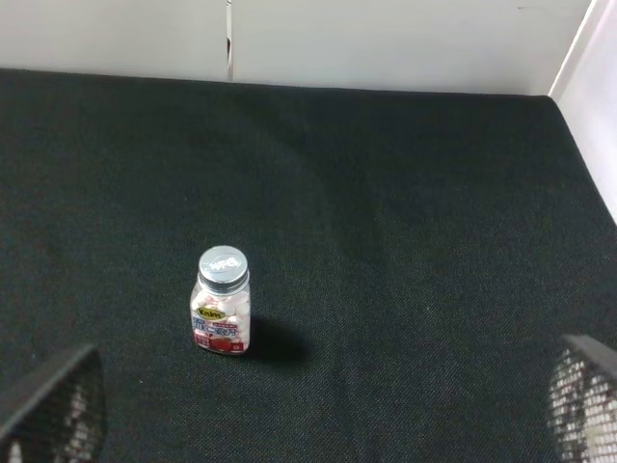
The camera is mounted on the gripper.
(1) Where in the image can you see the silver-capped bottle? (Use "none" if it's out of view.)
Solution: <222, 301>
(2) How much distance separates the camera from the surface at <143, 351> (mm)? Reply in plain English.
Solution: It's roughly 418 mm from the lens.
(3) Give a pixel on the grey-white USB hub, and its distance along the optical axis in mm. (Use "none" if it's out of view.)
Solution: none
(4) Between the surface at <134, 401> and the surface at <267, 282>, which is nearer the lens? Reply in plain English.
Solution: I'd say the surface at <134, 401>.
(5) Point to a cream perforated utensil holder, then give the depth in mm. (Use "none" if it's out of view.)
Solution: none
